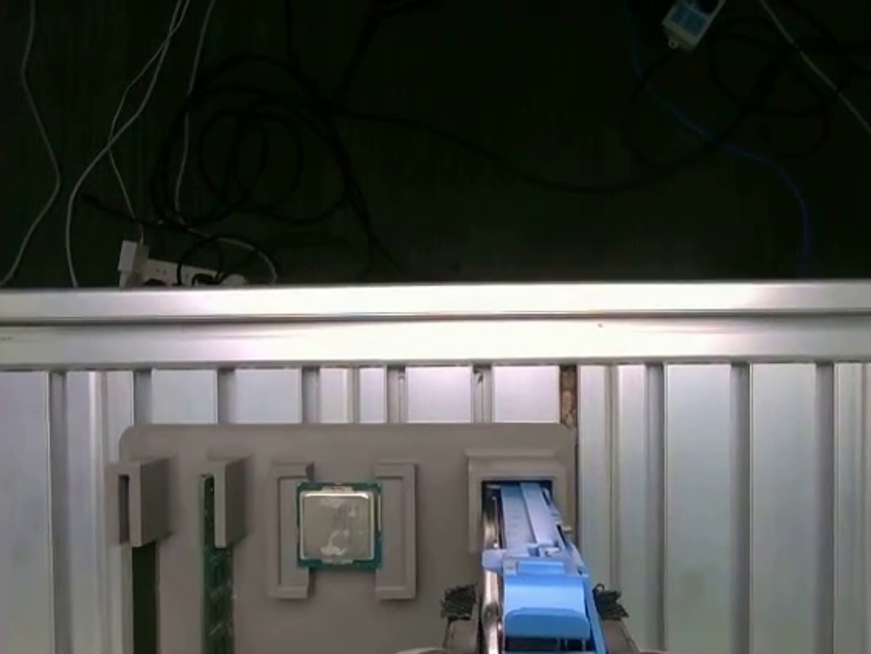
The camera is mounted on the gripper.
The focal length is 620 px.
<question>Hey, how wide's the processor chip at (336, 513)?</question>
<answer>34 millimeters</answer>
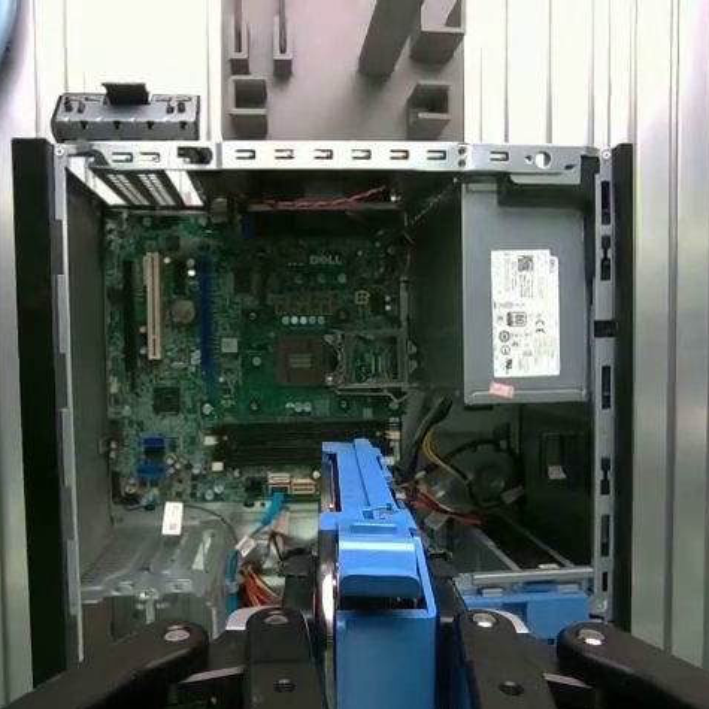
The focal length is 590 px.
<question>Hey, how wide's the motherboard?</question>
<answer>245 millimeters</answer>
